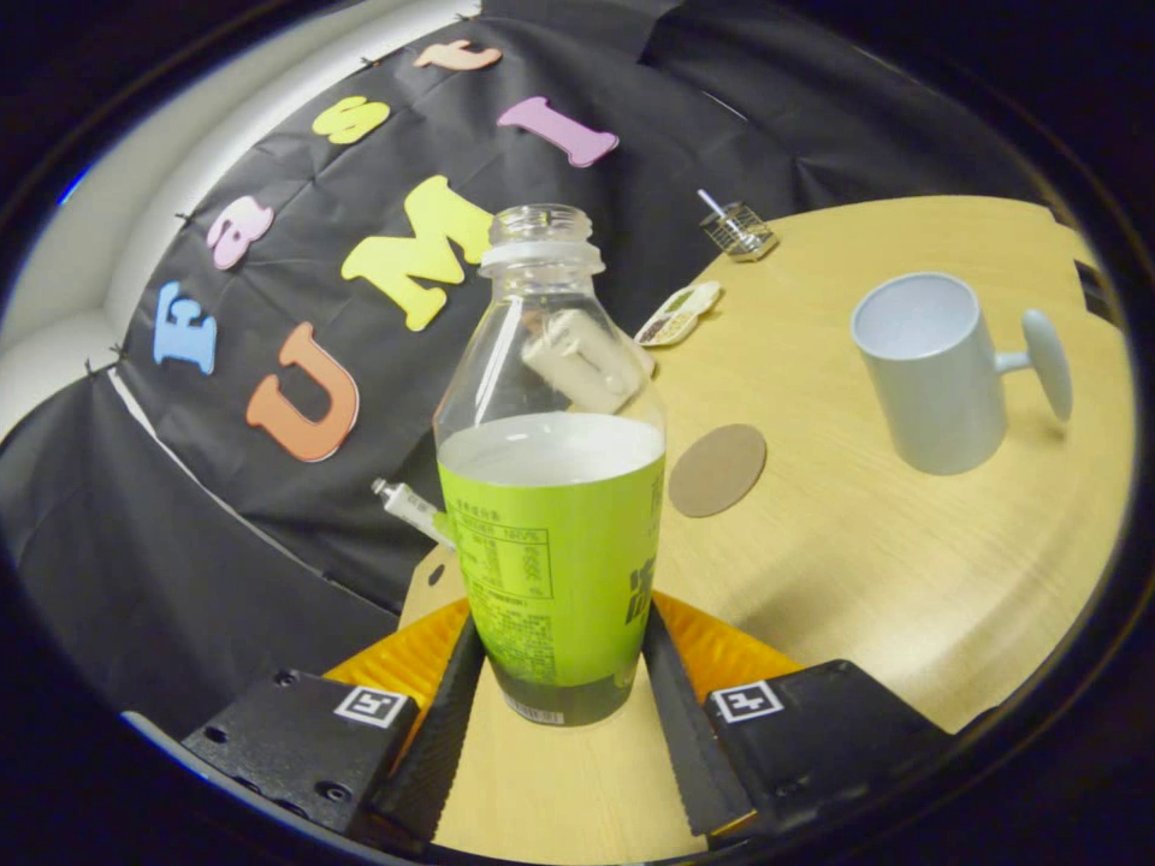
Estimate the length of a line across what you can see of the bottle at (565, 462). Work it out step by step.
True size ≈ 5.7 cm
Endpoints: (441, 479), (664, 450)
Size in pixels = √((664 - 441)² + (479 - 450)²) = 225 px
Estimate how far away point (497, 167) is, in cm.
62.9
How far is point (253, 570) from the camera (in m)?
0.670
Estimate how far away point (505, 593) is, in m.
0.096
